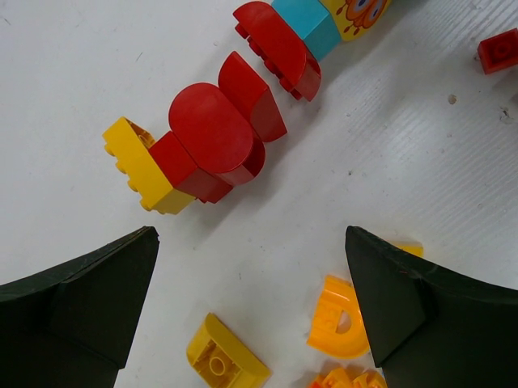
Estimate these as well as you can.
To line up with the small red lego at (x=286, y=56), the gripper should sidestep right.
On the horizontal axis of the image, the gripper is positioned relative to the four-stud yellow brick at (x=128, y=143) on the right.
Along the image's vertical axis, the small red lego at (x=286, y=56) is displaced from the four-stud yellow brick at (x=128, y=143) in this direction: up.
